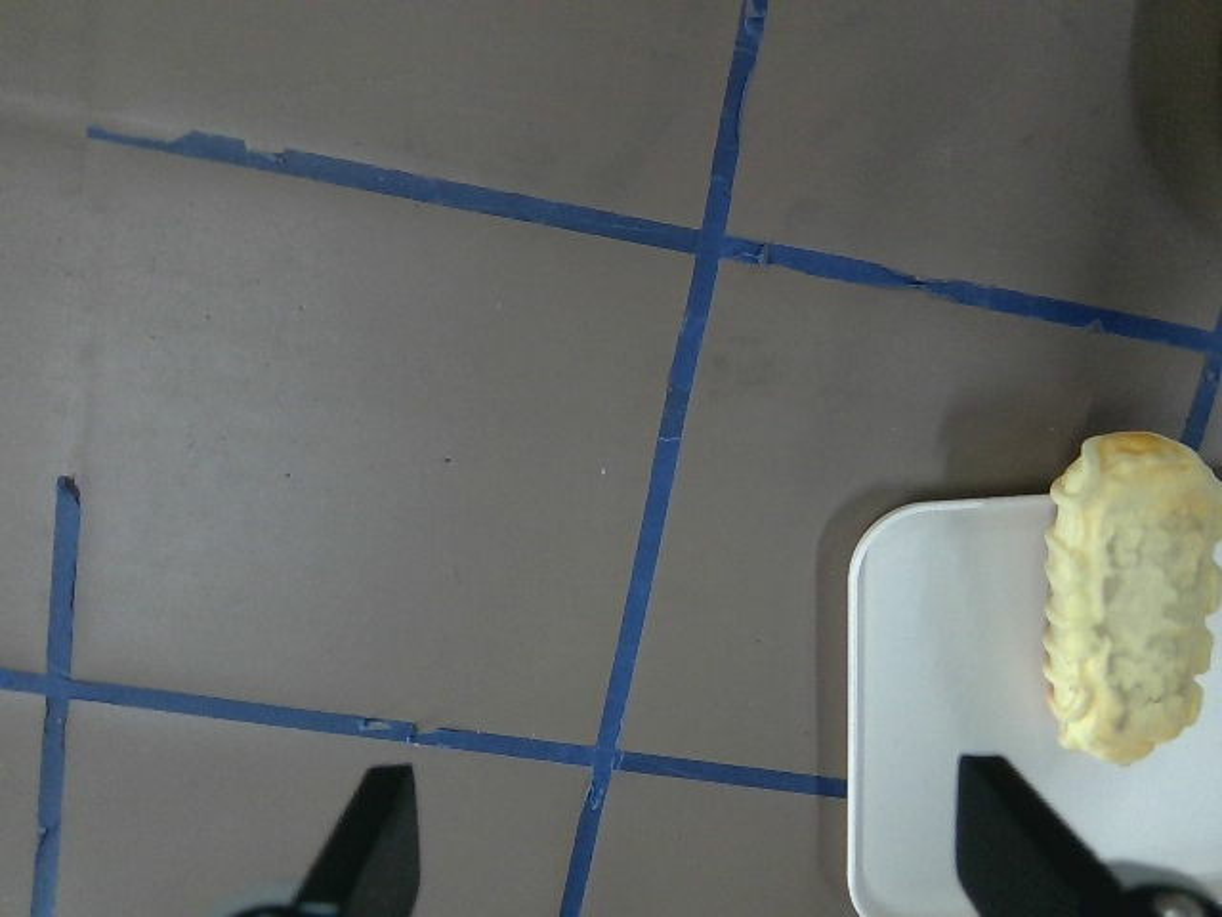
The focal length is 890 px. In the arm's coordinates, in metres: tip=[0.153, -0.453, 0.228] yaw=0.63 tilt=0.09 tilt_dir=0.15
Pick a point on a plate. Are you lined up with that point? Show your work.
Plate: pixel (948, 587)
Going straight down, the gripper lands at: (603, 512)
Error right in the image ≈ 0.156 m
Error up in the image ≈ -0.041 m
Image right, in the arm's axes = (cos(yaw), sin(yaw)) = (cos(0.63), sin(0.63)) = (0.808, 0.589)
Image up, in the arm's axes = (-sin(yaw), cos(yaw)) = (-0.589, 0.808)
Move = error right × image right + error up × image up = 0.156 × (0.808, 0.589) + (-0.041) × (-0.589, 0.808) = (0.150, 0.059) m
Target = tip + move = (0.153, -0.453) + (0.150, 0.059) = (0.303, -0.394) m
Length of the move = √(0.150² + 0.059²) = 0.161 m
Lined up (within 0.02 m)? 0.161 ≥ 0.02, so no
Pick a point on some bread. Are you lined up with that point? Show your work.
Bread: pixel (1135, 533)
Going straight down, the gripper lands at: (603, 512)
Error right in the image ≈ 0.211 m
Error up in the image ≈ -0.008 m
Image right, in the arm's axes = (cos(yaw), sin(yaw)) = (cos(0.63), sin(0.63)) = (0.808, 0.589)
Image up, in the arm's axes = (-sin(yaw), cos(yaw)) = (-0.589, 0.808)
Move = error right × image right + error up × image up = 0.211 × (0.808, 0.589) + (-0.008) × (-0.589, 0.808) = (0.175, 0.118) m
Target = tip + move = (0.153, -0.453) + (0.175, 0.118) = (0.328, -0.335) m
Length of the move = √(0.175² + 0.118²) = 0.211 m
Lined up (within 0.02 m)? 0.211 ≥ 0.02, so no
